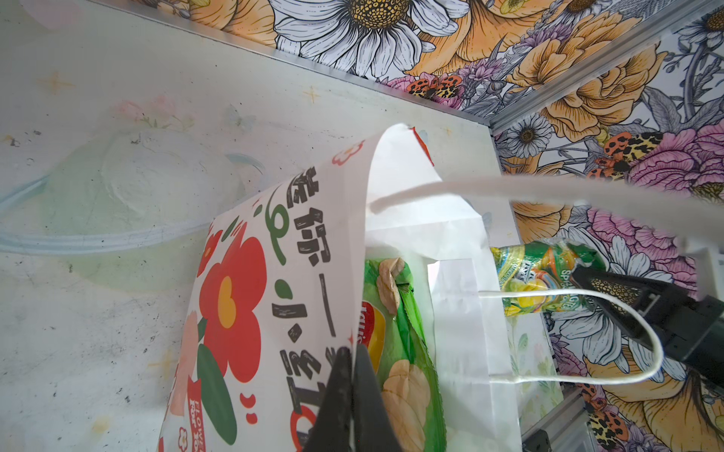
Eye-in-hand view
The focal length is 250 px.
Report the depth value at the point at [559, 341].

Approximately 0.702 m.

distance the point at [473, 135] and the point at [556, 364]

Estimated: 0.622 m.

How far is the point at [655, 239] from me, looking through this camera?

Somewhere near 0.554 m.

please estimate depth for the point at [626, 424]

The depth is 0.590 m.

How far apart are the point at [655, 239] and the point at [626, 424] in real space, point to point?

Somewhere around 0.406 m.

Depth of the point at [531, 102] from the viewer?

The point at [531, 102] sits about 0.740 m away.

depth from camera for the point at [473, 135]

That's 0.724 m.

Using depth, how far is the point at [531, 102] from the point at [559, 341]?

Approximately 0.637 m.

